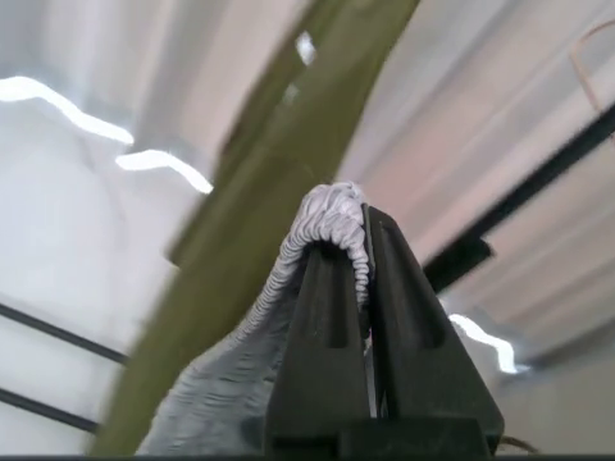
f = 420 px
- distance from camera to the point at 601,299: 137.2 centimeters.
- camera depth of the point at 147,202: 118.9 centimeters.
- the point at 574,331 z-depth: 148.7 centimeters.
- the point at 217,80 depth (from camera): 111.2 centimeters.
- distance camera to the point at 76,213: 105.1 centimeters.
